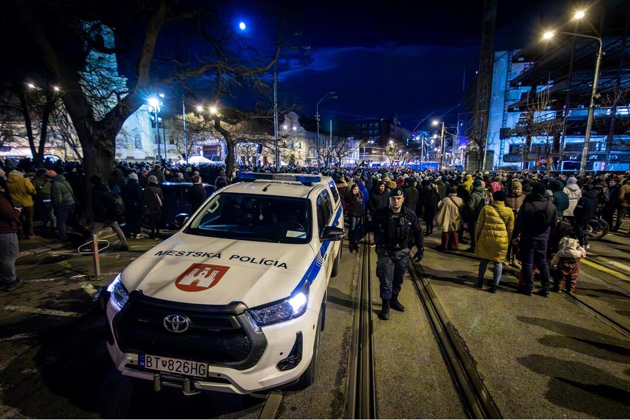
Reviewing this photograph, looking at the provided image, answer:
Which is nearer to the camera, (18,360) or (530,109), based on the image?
(18,360)

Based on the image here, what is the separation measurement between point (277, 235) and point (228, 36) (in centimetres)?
1229

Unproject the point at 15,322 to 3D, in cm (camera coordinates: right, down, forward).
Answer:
(-412, 155, 416)

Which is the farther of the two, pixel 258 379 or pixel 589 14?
pixel 589 14

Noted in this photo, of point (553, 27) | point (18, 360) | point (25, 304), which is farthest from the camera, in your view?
point (553, 27)

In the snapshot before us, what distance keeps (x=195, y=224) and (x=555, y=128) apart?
35.0 meters

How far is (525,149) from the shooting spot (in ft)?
110

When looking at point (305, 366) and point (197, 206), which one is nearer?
point (305, 366)

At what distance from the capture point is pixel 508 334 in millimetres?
4105

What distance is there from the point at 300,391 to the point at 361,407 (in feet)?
2.03

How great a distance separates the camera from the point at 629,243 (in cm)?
893

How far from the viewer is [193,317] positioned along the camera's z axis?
2.42 m

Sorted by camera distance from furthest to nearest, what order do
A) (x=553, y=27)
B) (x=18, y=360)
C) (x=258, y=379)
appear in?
1. (x=553, y=27)
2. (x=18, y=360)
3. (x=258, y=379)

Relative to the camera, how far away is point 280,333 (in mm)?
2500

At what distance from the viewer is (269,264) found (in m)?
2.97

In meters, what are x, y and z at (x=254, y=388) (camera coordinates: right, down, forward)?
(-0.49, 1.45, 2.46)

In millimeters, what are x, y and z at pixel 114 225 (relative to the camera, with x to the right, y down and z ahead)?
(-4721, 363, 7105)

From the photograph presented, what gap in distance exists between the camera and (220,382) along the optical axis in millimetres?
2402

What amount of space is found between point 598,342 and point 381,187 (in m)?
5.31

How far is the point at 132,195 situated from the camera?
878 centimetres

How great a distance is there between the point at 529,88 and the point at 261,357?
6611 centimetres

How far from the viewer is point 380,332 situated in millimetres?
4129

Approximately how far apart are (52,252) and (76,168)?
6088mm
